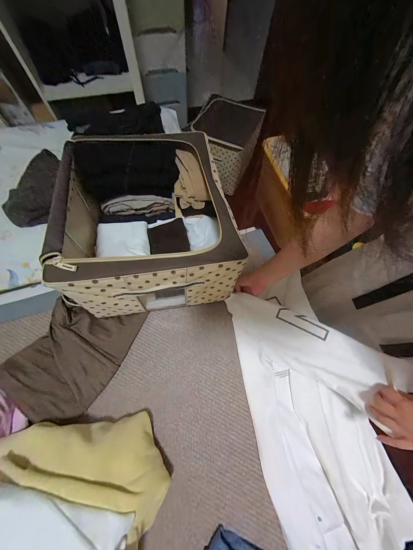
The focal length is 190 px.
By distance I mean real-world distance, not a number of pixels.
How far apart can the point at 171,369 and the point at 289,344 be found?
0.323m

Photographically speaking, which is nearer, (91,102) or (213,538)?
(213,538)

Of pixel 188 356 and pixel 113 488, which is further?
pixel 188 356

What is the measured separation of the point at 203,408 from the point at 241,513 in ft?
0.689

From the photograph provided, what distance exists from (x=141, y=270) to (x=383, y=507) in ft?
2.371

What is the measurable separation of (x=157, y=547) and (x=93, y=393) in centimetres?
33.2

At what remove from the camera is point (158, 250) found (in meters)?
0.600

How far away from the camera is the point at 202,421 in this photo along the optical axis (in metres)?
0.482

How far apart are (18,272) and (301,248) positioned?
86.6 centimetres

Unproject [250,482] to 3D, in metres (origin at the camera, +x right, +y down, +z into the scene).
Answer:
(0.102, 0.483, 0.442)

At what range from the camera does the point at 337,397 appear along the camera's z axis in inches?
19.35

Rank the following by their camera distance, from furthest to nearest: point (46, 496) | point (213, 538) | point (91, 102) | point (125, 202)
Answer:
point (91, 102)
point (125, 202)
point (213, 538)
point (46, 496)

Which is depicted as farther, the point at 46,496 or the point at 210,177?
the point at 210,177

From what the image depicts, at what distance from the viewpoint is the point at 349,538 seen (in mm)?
406

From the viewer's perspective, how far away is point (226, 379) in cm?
52.0

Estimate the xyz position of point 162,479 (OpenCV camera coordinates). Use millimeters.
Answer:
(-87, 405, 376)

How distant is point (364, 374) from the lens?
414 millimetres

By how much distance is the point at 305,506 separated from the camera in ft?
1.378

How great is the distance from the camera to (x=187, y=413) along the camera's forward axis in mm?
486

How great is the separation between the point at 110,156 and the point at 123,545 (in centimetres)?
88.6

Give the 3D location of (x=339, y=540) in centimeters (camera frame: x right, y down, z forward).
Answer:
(28.1, 56.1, 40.1)

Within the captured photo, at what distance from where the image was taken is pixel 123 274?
1.187 feet

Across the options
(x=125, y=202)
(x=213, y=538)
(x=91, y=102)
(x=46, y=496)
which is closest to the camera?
(x=46, y=496)
